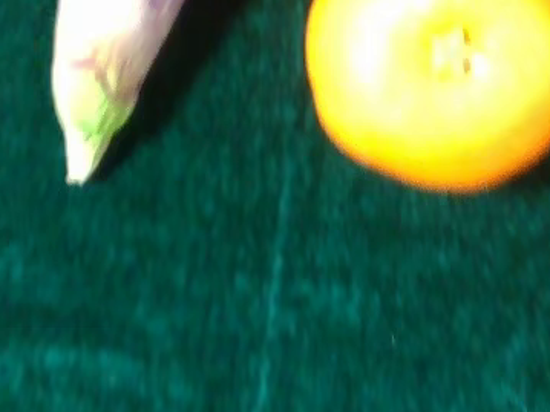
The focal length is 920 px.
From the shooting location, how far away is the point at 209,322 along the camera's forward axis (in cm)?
30.6

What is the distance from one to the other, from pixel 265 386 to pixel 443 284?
2.70 inches

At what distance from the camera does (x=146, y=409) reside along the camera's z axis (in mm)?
318

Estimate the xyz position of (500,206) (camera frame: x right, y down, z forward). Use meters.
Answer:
(0.068, 0.000, 0.279)

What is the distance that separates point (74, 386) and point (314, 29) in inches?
6.15

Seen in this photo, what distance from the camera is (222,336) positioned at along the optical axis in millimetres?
306

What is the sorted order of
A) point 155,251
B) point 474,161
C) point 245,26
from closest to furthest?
point 474,161 → point 245,26 → point 155,251

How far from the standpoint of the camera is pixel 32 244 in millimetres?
312

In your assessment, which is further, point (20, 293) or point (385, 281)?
point (20, 293)

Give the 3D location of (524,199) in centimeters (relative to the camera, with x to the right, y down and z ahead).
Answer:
(7.5, -0.2, 27.7)

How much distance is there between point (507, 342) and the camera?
11.34 inches

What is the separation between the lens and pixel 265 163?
11.41 inches

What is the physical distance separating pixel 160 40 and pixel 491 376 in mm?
145

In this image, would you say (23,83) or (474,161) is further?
(23,83)

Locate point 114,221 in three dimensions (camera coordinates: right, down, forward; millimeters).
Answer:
(-53, 5, 304)

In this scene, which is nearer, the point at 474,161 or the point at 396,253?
the point at 474,161

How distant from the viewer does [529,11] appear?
216 millimetres

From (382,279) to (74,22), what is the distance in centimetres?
12.1

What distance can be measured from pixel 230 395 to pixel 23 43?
0.133m

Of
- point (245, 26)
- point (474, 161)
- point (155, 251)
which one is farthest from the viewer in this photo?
point (155, 251)

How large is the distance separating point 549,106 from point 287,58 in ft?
0.290

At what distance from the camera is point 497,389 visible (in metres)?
0.292

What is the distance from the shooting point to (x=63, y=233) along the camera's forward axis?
30.9 cm
